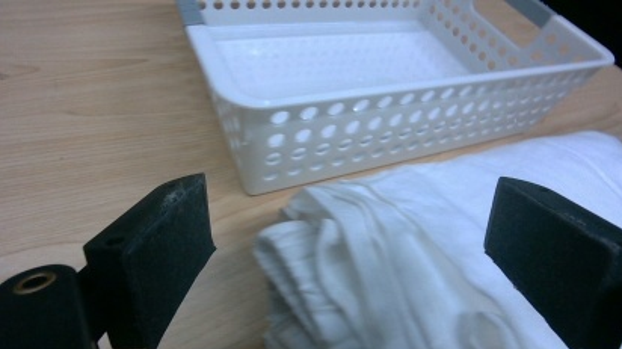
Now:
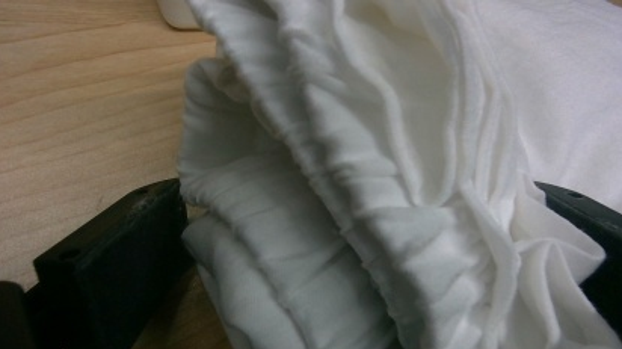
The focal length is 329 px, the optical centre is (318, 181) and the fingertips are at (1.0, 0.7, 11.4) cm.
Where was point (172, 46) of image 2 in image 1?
[250, 208]
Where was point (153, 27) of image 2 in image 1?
[238, 196]
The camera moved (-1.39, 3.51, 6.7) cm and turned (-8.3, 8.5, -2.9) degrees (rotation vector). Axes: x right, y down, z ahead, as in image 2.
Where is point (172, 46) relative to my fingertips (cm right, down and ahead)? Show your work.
In image 1: (250, 208)
Lens distortion: small
Without the rotation = (250, 208) rotated by (8.3, -8.5, 2.9) degrees = (197, 155)
Disparity in y = 155 - 46 = 109 px
Pixels from centre = 155 - 181 = -26 px
Depth = (focal length × move down - pixels from centre × move ahead) / disparity = (329 × 3.51 - (-26) × 6.7) / 109 = (1154.79 - (-174.2)) / 109 = 1328.99 / 109 = 12.2 cm
Right of the camera = (x - centre x) × depth / focal length = (172 - 318) × 12.2 / 329 = -5.4 cm
Down from the camera = (y - centre y) × depth / focal length = (46 - 181) × 12.2 / 329 = -5.0 cm
From the fingertips = (right, down, depth) - fingertips = (-5.4, -5.0, 12.2) - (1.0, 0.7, 11.4) = (-6.4, -5.7, 0.8) cm
If I closed now, would that point be between the fingertips? no
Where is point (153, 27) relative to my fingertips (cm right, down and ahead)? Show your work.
In image 1: (238, 196)
Lens distortion: small
Without the rotation = (238, 196) rotated by (8.3, -8.5, 2.9) degrees = (184, 142)
Disparity in y = 142 - 27 = 115 px
Pixels from centre = 142 - 181 = -39 px
Depth = (focal length × move down - pixels from centre × move ahead) / disparity = (329 × 3.51 - (-39) × 6.7) / 115 = (1154.79 - (-261.3)) / 115 = 1416.09 / 115 = 12.3 cm
Right of the camera = (x - centre x) × depth / focal length = (153 - 318) × 12.3 / 329 = -6.2 cm
Down from the camera = (y - centre y) × depth / focal length = (27 - 181) × 12.3 / 329 = -5.8 cm
From the fingertips = (right, down, depth) - fingertips = (-6.2, -5.8, 12.3) - (1.0, 0.7, 11.4) = (-7.2, -6.5, 0.9) cm
If I closed now, would that point be between the fingertips? no
